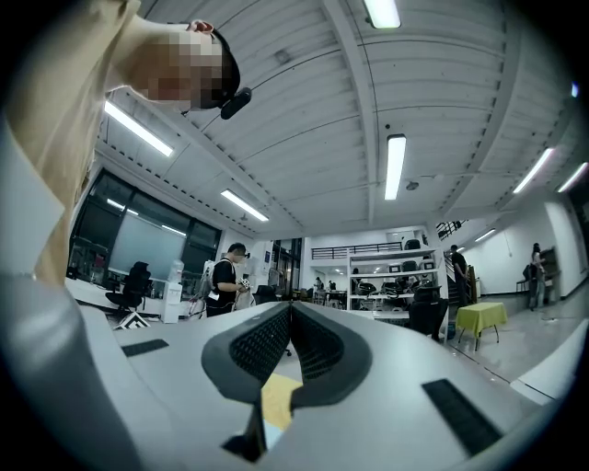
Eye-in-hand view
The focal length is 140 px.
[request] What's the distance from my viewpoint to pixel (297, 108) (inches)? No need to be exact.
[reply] 48 inches from the camera.
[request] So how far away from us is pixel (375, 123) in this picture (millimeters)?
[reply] Roughly 1236 millimeters from the viewpoint.
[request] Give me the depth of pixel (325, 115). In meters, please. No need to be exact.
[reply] Approximately 1.27 meters.
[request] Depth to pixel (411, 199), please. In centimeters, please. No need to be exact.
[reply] Close to 236 centimeters.
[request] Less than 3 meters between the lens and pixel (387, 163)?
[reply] Yep.
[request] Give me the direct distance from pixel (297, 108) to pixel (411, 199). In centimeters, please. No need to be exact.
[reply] Straight line: 276 centimeters.
